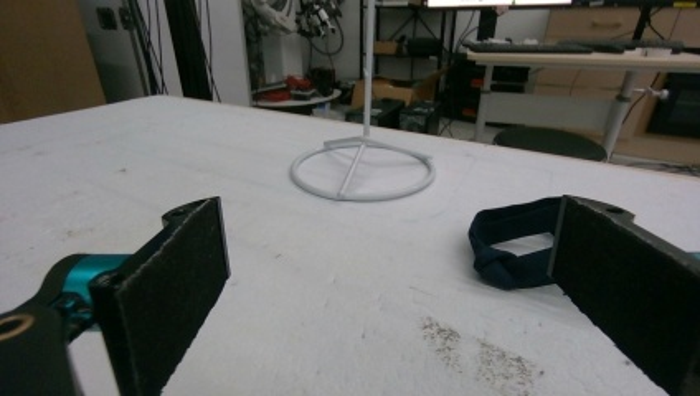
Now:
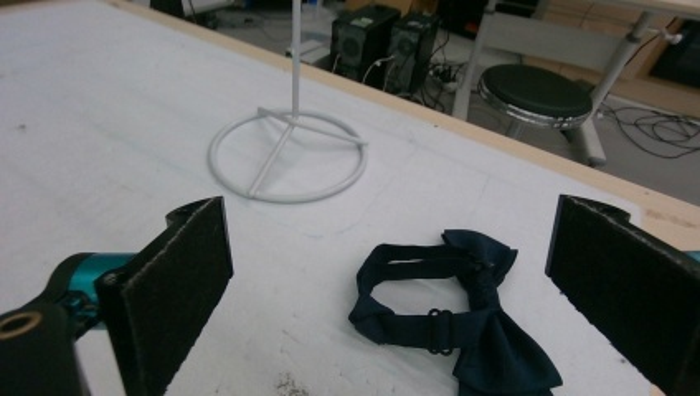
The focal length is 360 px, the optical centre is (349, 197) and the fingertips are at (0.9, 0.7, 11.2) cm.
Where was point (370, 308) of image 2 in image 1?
[492, 254]
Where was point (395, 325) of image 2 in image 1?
[519, 267]
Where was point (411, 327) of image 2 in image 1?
[537, 264]
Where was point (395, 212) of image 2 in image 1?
[477, 200]
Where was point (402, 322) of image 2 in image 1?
[525, 262]
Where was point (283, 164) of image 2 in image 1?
[359, 177]
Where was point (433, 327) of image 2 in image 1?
[558, 260]
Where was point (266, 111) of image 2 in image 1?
[333, 142]
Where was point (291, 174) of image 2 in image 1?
[370, 182]
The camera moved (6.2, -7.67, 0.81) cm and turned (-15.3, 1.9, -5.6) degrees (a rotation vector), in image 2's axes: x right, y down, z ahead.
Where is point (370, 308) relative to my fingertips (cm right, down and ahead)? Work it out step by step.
Same point in image 1: (492, 254)
Lens distortion: small
Corrected for the turn = (492, 254) rotated by (15.3, -1.9, 5.6) degrees = (475, 170)
Parallax in y = 170 − 308 = -138 px
Pixels from centre = 170 − 197 = -27 px
Depth = (focal length × move down − pixels from centre × move ahead) ÷ parallax = (360 × (-7.67) − (-27) × 0.81) ÷ (-138) = (-2761.2 − (-21.87)) ÷ (-138) = -2739.33 ÷ (-138) = 19.9 cm
Right of the camera = (x − centre x) × depth ÷ focal length = (370 − 349) × 19.9 ÷ 360 = 1.2 cm
Down from the camera = (y − centre y) × depth ÷ focal length = (308 − 197) × 19.9 ÷ 360 = 6.1 cm
Offset = (right, down, depth) − fingertips = (1.2, 6.1, 19.9) − (0.9, 0.7, 11.2) = (0.3, 5.4, 8.7) cm
Between the fingers? no
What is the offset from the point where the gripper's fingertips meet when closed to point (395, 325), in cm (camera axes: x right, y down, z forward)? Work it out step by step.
Same point in image 1: (519, 267)
Lens distortion: small
Corrected for the turn = (519, 267) rotated by (15.3, -1.9, 5.6) degrees = (498, 185)
Parallax in y = 185 − 325 = -140 px
Pixels from centre = 185 − 197 = -12 px
Depth = (focal length × move down − pixels from centre × move ahead) ÷ parallax = (360 × (-7.67) − (-12) × 0.81) ÷ (-140) = (-2761.2 − (-9.72)) ÷ (-140) = -2751.48 ÷ (-140) = 19.7 cm
Right of the camera = (x − centre x) × depth ÷ focal length = (395 − 349) × 19.7 ÷ 360 = 2.5 cm
Down from the camera = (y − centre y) × depth ÷ focal length = (325 − 197) × 19.7 ÷ 360 = 7.0 cm
Offset = (right, down, depth) − fingertips = (2.5, 7.0, 19.7) − (0.9, 0.7, 11.2) = (1.6, 6.3, 8.5) cm
Between the fingers? no
